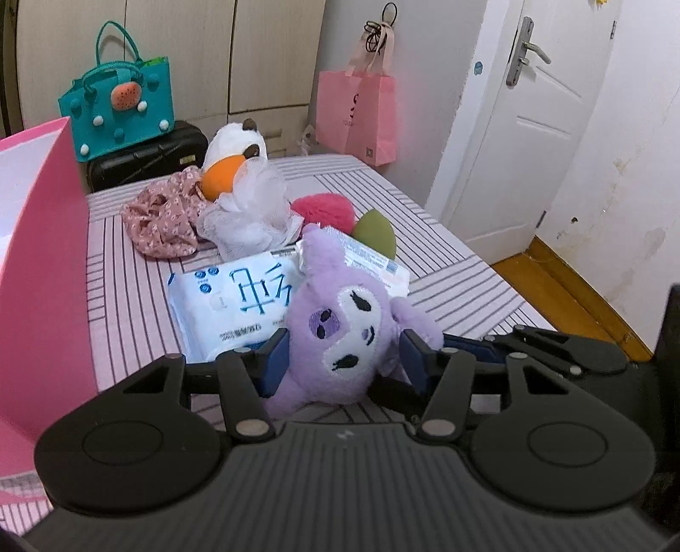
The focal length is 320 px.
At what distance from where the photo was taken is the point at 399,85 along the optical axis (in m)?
0.794

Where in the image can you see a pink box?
(43, 255)

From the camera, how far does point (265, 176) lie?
242 millimetres

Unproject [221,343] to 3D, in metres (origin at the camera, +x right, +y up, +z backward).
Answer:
(-0.071, -0.048, -0.173)

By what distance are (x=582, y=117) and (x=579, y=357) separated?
147.0 centimetres

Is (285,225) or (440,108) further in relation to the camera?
(440,108)

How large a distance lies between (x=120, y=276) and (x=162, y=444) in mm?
221

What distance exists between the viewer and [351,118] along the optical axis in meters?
0.899

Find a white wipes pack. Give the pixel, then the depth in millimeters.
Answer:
[230,302], 196 millimeters

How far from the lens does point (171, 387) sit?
7.1 centimetres

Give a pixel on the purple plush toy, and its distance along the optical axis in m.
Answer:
[340,336], 0.152 m

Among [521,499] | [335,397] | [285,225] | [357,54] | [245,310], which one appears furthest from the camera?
[357,54]

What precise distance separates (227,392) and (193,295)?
0.441 ft

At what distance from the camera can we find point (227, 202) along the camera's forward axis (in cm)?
22.8

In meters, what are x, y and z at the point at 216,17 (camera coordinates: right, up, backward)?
(-0.392, 0.755, -0.704)

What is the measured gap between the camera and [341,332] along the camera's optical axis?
6.01 inches

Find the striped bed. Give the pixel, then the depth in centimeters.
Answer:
[446, 272], 29.2 centimeters

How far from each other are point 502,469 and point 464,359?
0.052m

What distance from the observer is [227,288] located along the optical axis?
0.664 feet

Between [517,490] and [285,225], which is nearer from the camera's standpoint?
[517,490]

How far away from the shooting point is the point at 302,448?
0.177 feet

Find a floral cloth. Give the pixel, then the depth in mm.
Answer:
(162, 221), 222 mm

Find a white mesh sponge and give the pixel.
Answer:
(251,212)
